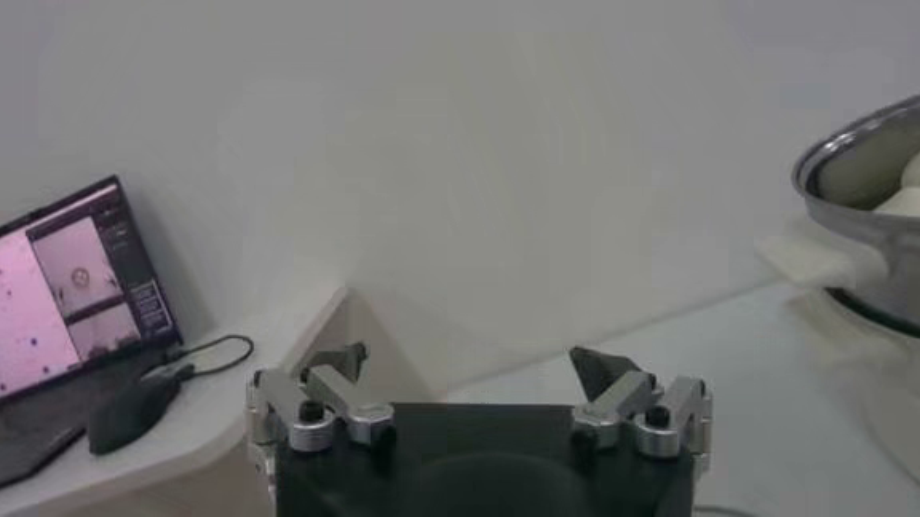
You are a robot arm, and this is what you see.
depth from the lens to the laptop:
75 centimeters.
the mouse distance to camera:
48 centimeters.
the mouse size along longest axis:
12 centimeters.
